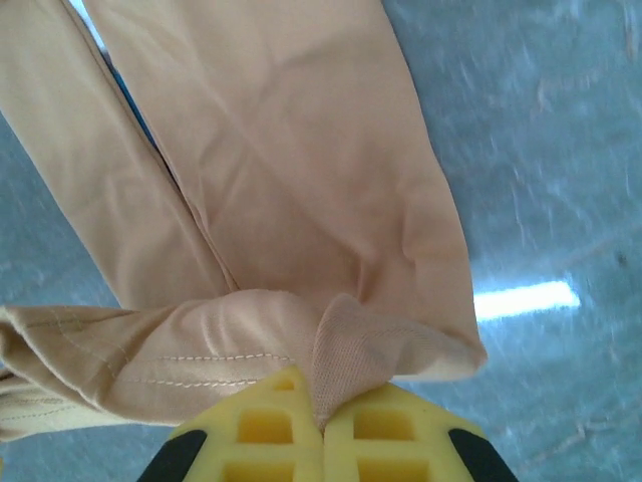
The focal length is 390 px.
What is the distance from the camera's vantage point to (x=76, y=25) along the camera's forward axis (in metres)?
0.201

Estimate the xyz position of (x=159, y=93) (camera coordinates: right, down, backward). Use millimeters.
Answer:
(-84, -74, -199)

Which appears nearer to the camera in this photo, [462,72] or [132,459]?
[462,72]

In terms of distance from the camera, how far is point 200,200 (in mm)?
214

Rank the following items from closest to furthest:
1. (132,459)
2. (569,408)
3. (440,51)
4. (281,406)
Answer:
1. (281,406)
2. (440,51)
3. (569,408)
4. (132,459)

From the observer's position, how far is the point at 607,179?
0.153m

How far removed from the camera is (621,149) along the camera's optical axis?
14.9cm

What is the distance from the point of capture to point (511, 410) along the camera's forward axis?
0.202 metres

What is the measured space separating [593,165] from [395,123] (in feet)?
0.262

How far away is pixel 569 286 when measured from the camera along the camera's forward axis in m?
0.172

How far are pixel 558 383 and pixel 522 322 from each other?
0.037m

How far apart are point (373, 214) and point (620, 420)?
15.4cm

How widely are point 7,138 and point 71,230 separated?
0.220 ft

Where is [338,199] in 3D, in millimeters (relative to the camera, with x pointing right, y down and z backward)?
(6, -19, -190)

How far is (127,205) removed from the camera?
0.759 feet

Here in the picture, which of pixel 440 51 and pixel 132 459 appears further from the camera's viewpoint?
pixel 132 459

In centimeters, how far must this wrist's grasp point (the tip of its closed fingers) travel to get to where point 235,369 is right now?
7.2

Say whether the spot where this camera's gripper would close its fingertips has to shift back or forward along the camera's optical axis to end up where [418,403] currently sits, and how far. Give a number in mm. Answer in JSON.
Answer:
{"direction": "back", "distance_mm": 21}

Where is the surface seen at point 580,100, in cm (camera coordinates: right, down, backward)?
(9.7, -5.2, -14.7)

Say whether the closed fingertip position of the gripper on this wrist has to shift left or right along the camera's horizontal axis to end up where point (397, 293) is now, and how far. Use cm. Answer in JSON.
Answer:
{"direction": "right", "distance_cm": 3.5}

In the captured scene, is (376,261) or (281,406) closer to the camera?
(281,406)

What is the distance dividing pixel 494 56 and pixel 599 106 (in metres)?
0.043

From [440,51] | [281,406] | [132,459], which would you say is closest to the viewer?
[281,406]

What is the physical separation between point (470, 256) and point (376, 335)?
10.8 centimetres

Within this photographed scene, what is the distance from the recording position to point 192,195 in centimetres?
21.5

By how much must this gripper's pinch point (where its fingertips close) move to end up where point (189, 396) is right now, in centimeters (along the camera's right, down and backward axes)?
(-5.6, 2.9, -6.5)

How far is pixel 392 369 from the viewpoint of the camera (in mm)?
83
